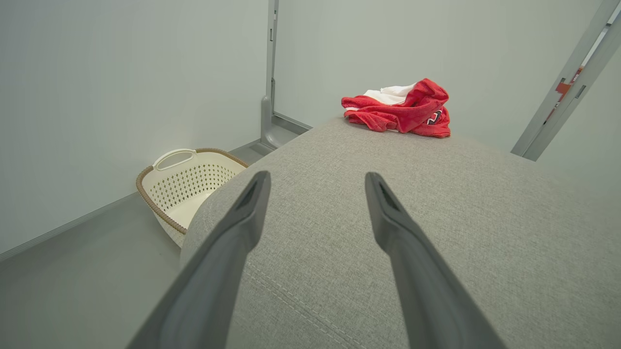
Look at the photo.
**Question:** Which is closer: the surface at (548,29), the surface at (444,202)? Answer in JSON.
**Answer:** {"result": "surface at (444,202)"}

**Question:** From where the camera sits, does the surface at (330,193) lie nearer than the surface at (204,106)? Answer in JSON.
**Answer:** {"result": true}

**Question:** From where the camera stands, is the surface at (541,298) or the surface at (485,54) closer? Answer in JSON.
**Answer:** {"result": "surface at (541,298)"}

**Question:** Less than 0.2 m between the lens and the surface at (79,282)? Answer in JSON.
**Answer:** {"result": false}

